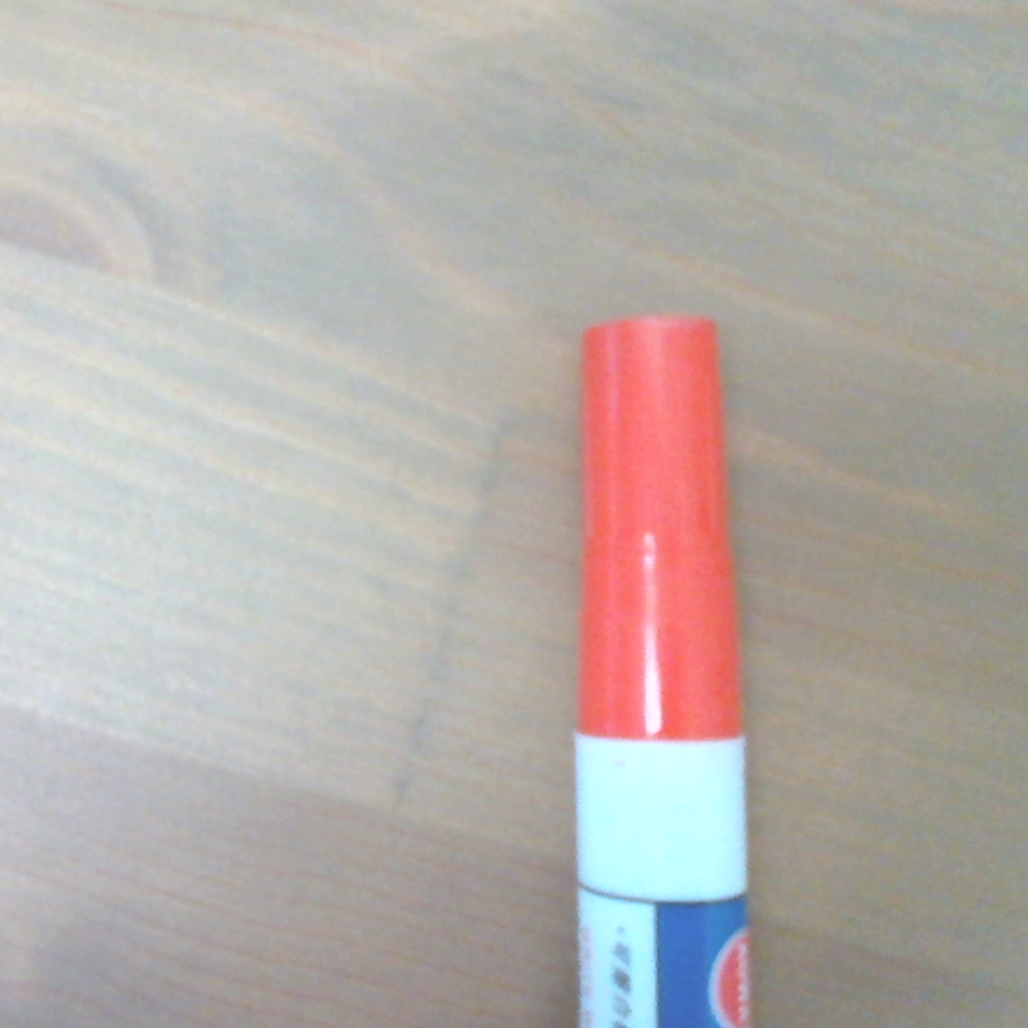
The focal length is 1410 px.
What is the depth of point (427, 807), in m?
0.148
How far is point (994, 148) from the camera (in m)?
0.151
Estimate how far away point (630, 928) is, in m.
0.134
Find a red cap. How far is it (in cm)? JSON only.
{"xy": [658, 644], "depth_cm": 13.5}
